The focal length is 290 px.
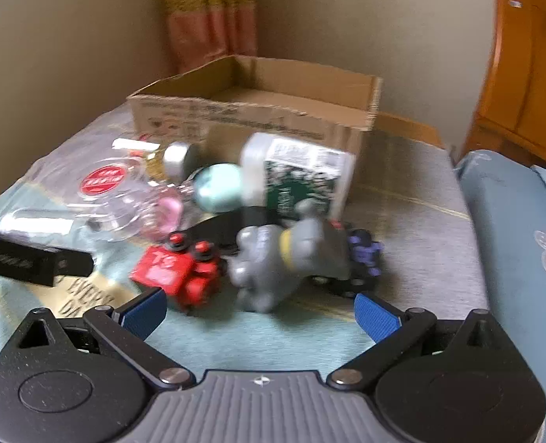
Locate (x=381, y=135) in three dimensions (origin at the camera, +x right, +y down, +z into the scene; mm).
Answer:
(156, -123, 387)

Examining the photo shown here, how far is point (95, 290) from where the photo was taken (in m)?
0.185

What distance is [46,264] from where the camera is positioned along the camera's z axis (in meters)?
0.111

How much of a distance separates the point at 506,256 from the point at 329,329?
1.310ft

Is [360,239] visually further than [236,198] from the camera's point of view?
No

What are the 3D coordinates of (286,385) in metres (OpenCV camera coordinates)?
(0.003, 0.035, 0.055)

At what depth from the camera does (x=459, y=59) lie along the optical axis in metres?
0.657

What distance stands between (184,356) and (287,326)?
0.222 ft

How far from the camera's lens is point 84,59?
0.495m

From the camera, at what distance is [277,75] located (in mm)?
437

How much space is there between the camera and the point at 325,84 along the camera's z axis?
0.421m

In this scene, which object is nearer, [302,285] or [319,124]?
[302,285]

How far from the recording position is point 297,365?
159 mm

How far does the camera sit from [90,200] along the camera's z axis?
0.204m

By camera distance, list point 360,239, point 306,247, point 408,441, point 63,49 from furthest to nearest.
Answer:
point 63,49 > point 360,239 > point 306,247 > point 408,441

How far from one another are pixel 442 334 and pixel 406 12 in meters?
0.938

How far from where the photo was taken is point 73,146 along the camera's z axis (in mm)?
335

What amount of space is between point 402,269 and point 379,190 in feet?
0.336

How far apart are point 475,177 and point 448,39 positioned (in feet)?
1.488

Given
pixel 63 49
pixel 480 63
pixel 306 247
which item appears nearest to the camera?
pixel 306 247

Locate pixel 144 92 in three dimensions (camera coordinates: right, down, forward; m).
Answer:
(-0.145, -0.148, 0.288)

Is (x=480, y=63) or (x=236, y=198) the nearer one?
(x=236, y=198)

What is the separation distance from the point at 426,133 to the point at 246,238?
0.387 metres
